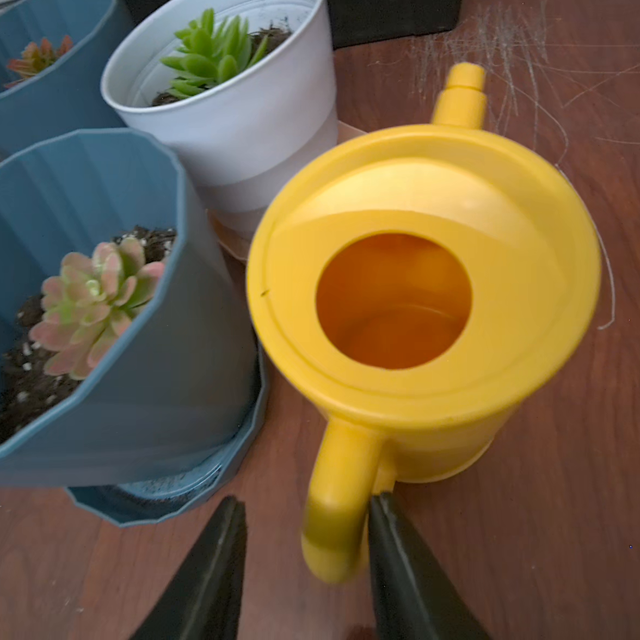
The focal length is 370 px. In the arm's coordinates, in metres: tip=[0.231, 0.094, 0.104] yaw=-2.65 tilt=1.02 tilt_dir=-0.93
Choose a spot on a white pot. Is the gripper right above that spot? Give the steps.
White pot: at (246, 133)
Spot straight below the gripper: (311, 516)
Offset right in the image ≈ -0.031 m
Offset up in the image ≈ 0.152 m
Image right, in the arm's axes = (cos(yaw), sin(yaw)) = (cos(-2.65), sin(-2.65)) = (-0.882, -0.472)
Image up, in the arm's axes = (-sin(yaw), cos(yaw)) = (0.472, -0.882)
Move = offset right × image right + offset up × image up = -0.031 × (-0.882, -0.472) + 0.152 × (0.472, -0.882) = (0.099, -0.119) m
Target = tip + move = (0.231, 0.094) + (0.099, -0.119) = (0.330, -0.025) m
Length of the move = √(0.099² + (-0.119)²) = 0.155 m
Lined up (within 0.02 m)? 0.155 ≥ 0.02, so no
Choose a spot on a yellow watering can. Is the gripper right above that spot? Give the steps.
Yellow watering can: at (438, 260)
Spot straight below the gripper: (311, 516)
Offset right in the image ≈ 0.042 m
Offset up in the image ≈ 0.064 m
Image right, in the arm's axes = (cos(yaw), sin(yaw)) = (cos(-2.65), sin(-2.65)) = (-0.882, -0.472)
Image up, in the arm's axes = (-sin(yaw), cos(yaw)) = (0.472, -0.882)
Move = offset right × image right + offset up × image up = 0.042 × (-0.882, -0.472) + 0.064 × (0.472, -0.882) = (-0.007, -0.076) m
Target = tip + move = (0.231, 0.094) + (-0.007, -0.076) = (0.224, 0.018) m
Length of the move = √((-0.007)² + (-0.076)²) = 0.076 m
Lined up (within 0.02 m)? 0.076 ≥ 0.02, so no
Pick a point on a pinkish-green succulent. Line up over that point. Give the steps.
Pinkish-green succulent: at (100, 291)
Spot straight below the gripper: (311, 516)
Offset right in the image ≈ -0.090 m
Offset up in the image ≈ 0.079 m
Image right, in the arm's axes = (cos(yaw), sin(yaw)) = (cos(-2.65), sin(-2.65)) = (-0.882, -0.472)
Image up, in the arm's axes = (-sin(yaw), cos(yaw)) = (0.472, -0.882)
Move = offset right × image right + offset up × image up = -0.090 × (-0.882, -0.472) + 0.079 × (0.472, -0.882) = (0.117, -0.027) m
Target = tip + move = (0.231, 0.094) + (0.117, -0.027) = (0.348, 0.067) m
Length of the move = √(0.117² + (-0.027)²) = 0.120 m
Already lined up (within 0.02 m)? 0.120 ≥ 0.02, so no
